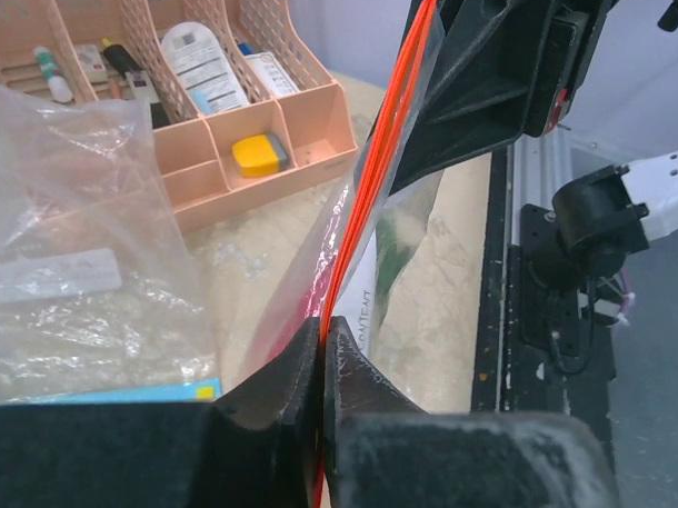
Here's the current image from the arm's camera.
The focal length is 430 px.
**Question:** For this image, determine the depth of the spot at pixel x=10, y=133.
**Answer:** Roughly 29.3 centimeters from the viewpoint.

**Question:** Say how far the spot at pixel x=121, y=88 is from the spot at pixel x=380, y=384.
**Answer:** Approximately 56.5 centimeters.

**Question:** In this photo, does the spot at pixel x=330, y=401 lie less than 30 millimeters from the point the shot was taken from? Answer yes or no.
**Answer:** no

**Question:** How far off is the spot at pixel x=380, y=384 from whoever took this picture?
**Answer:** It's roughly 8.8 centimeters from the lens.

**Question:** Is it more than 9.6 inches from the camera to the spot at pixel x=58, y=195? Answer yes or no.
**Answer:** yes

